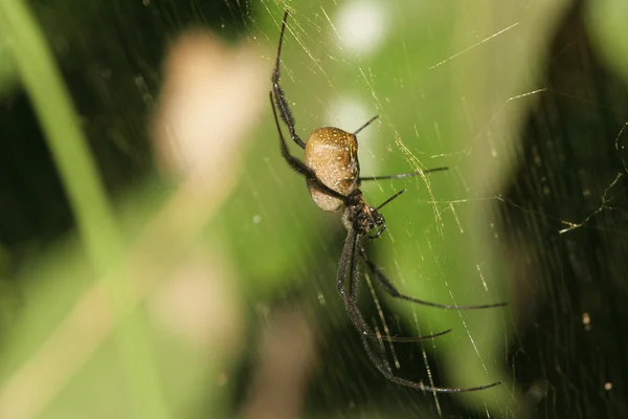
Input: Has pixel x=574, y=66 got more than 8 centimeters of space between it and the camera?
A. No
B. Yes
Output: B
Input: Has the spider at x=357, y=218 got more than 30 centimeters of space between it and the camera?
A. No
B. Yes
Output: A
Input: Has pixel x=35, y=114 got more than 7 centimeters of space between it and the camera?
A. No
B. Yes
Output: B
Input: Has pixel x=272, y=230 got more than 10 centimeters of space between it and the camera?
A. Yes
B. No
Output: A
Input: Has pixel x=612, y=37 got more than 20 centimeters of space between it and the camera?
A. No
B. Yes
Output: A
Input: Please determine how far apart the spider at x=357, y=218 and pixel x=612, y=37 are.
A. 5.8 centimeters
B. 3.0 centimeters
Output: A
